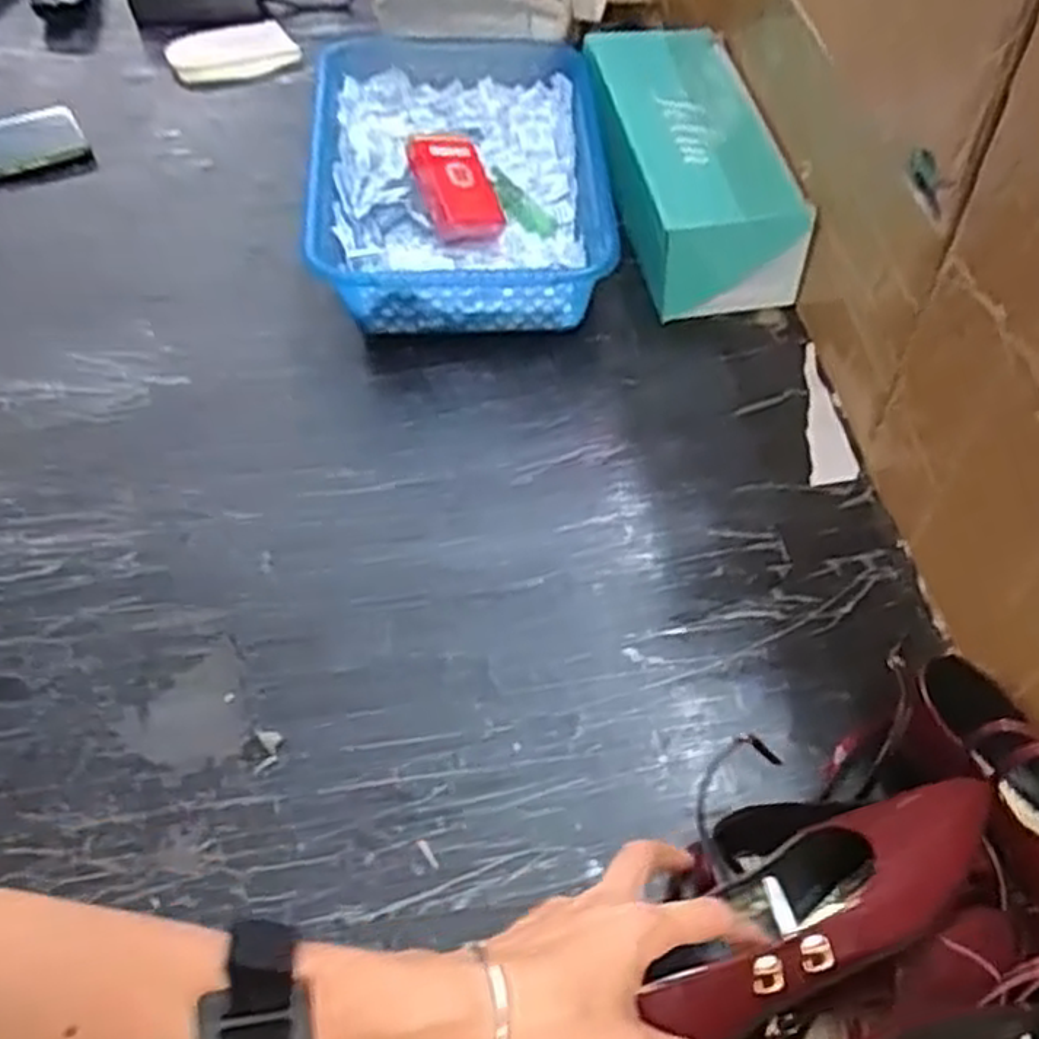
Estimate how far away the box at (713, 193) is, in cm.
89.3
